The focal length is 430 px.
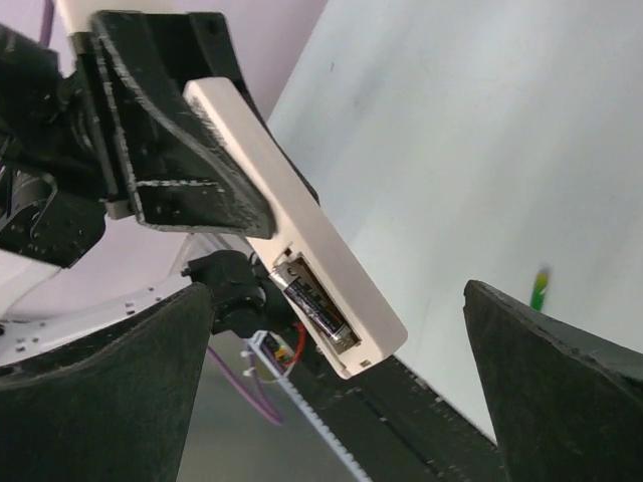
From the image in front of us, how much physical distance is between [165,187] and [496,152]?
1.140ft

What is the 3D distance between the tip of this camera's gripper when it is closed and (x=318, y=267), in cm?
3.2

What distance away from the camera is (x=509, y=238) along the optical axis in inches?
16.22

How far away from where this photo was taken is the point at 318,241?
184mm

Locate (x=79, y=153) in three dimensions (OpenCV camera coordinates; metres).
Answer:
(-0.158, -0.057, 0.288)

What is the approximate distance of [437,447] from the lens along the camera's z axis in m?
0.411

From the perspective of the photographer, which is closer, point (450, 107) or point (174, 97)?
point (174, 97)

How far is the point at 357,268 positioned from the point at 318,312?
2.5cm

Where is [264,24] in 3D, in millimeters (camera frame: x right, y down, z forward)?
(-92, -355, 711)

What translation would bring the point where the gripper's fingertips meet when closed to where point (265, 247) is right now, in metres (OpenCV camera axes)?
(-0.031, -0.015, 0.048)

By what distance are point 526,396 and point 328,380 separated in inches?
17.28

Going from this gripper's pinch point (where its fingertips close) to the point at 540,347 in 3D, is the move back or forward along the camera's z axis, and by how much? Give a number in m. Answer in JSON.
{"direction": "back", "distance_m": 0.057}

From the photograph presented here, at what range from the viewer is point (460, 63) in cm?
49.6

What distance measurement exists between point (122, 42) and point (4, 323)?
0.374 metres

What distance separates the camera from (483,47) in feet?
1.572

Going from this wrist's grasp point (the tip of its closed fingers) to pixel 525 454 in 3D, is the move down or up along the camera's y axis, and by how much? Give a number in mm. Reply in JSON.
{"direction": "down", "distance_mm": 33}

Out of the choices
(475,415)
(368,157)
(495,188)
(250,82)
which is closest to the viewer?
(475,415)

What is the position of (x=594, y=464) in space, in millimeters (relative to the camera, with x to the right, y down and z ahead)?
(48, 39, 73)

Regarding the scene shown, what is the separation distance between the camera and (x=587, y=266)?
361 millimetres

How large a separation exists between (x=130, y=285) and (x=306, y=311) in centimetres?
68.2

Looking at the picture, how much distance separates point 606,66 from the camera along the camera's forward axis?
0.387 m

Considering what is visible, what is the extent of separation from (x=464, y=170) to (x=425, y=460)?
0.983 ft

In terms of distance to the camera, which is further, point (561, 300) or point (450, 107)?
point (450, 107)

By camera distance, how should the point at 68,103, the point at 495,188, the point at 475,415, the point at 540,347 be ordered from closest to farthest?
the point at 540,347 < the point at 68,103 < the point at 475,415 < the point at 495,188

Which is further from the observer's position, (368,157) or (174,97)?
(368,157)

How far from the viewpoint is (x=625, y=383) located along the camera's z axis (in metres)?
0.066

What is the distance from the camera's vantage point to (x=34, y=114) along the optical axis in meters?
0.256
